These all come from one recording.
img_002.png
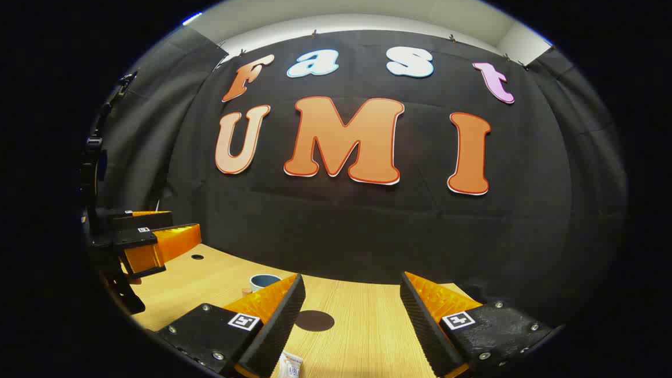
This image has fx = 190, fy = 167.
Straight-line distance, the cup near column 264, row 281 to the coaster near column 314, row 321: 14.7cm.
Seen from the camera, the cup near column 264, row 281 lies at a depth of 33.4cm.
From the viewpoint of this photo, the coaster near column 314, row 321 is 30.3cm away.
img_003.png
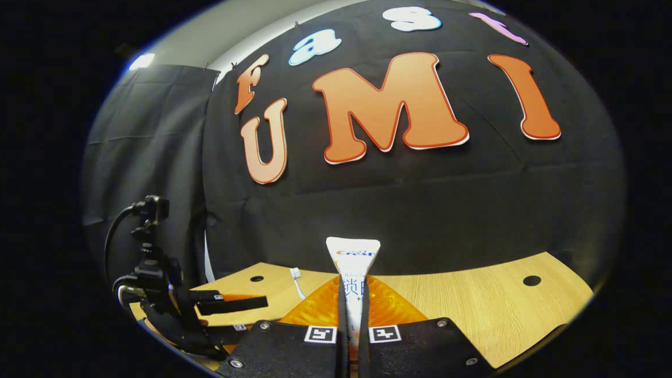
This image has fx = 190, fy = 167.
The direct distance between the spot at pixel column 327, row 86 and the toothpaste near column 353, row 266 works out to 52.4cm.
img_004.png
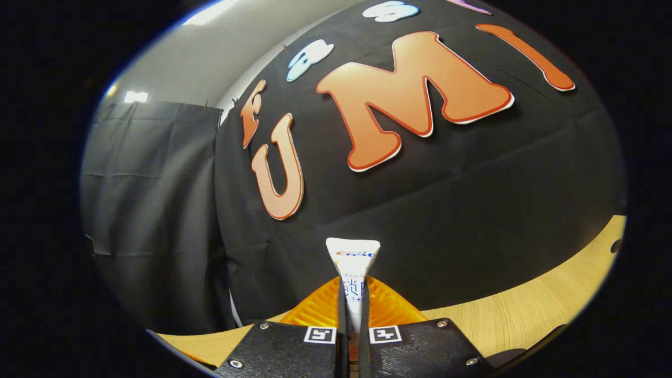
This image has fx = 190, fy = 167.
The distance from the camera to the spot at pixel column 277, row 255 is 55.7cm.
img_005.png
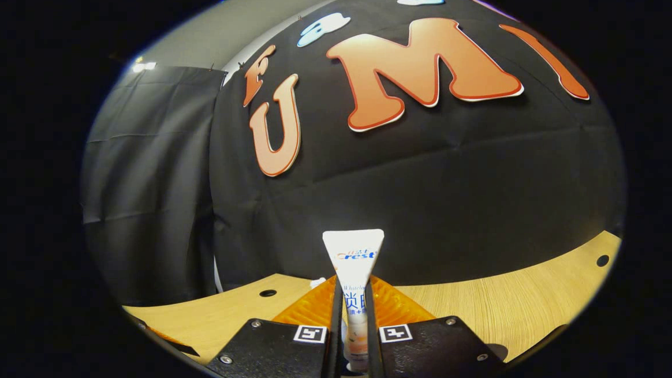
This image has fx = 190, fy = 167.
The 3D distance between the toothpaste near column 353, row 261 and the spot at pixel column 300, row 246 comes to 36.7cm.
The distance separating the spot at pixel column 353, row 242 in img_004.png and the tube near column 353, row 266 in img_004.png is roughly 3.3cm.
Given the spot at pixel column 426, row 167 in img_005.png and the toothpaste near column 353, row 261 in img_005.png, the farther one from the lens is the spot at pixel column 426, row 167 in img_005.png.
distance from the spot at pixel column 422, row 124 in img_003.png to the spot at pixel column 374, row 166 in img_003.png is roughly 16.1cm
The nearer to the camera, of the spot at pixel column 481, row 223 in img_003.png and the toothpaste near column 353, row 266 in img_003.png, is the toothpaste near column 353, row 266 in img_003.png.
